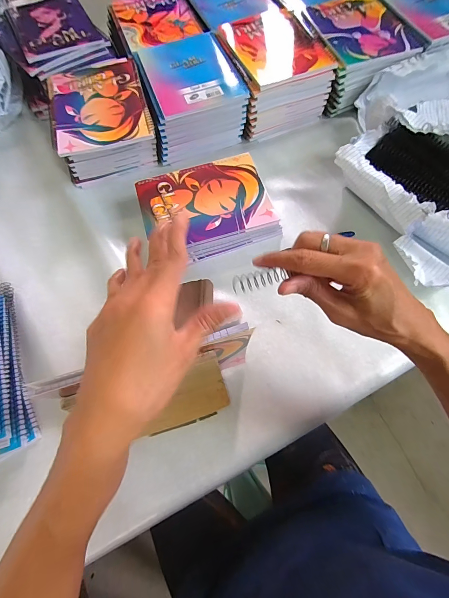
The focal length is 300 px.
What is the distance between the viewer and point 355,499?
0.450 metres

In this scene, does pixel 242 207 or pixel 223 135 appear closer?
pixel 242 207

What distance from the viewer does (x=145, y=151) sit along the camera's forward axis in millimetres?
543

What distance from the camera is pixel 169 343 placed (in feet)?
0.630

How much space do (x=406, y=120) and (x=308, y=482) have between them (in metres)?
0.578

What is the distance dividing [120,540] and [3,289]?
0.363 m

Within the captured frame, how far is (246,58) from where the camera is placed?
547 mm

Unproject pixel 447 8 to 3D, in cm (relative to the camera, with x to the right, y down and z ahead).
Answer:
(46.9, -61.1, 63.4)

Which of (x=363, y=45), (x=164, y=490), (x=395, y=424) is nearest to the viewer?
(x=164, y=490)

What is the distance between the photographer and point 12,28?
0.621 m

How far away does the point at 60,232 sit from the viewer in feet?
1.705

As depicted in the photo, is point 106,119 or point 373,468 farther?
point 373,468

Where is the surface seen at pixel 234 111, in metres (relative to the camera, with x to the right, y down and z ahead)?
(0.018, -0.325, 0.524)

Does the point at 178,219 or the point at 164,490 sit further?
the point at 178,219

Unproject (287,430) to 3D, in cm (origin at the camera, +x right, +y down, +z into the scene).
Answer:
(7.9, 16.6, 38.2)

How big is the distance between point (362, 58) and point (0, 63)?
0.678 meters

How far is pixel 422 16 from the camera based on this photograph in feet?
1.919

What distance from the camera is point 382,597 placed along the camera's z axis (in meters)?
0.214

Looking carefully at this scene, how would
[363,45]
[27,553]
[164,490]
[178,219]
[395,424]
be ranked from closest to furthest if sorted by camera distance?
1. [27,553]
2. [164,490]
3. [178,219]
4. [363,45]
5. [395,424]

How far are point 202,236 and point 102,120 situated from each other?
0.839ft

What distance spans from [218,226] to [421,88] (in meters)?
0.532

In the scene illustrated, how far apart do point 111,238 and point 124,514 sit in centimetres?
39.6

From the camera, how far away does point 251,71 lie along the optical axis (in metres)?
0.531
